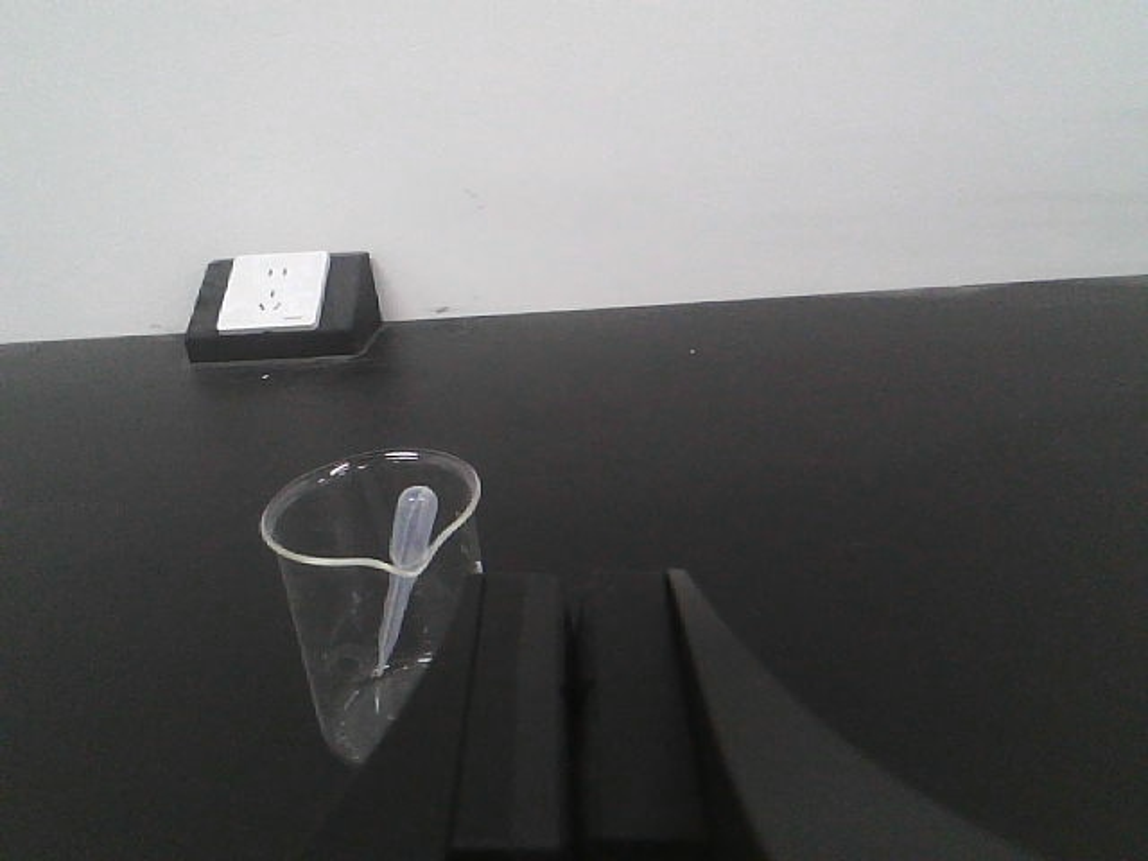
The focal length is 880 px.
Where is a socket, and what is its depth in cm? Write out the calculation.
Pixel: (277, 304)
Edges: (225, 294), (324, 290)
Apparent size = √((324 − 225)² + (294 − 290)²) = 99 px
Actual size ≈ 8.7 cm
Distance = focal length × actual size / apparent size = 880 × 8.7 / 99 = 77.3 cm
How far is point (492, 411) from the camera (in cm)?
62.3
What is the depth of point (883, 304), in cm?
76.1
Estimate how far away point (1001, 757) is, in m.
0.308
